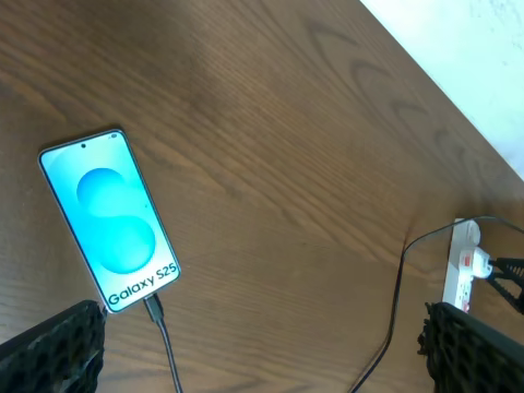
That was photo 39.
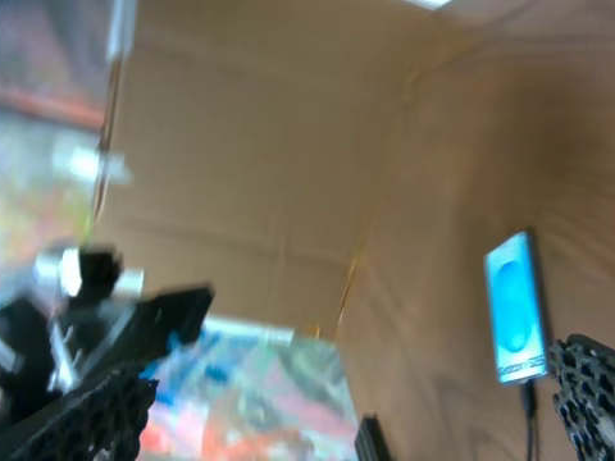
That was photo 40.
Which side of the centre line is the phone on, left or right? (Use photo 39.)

left

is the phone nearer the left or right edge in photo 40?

right

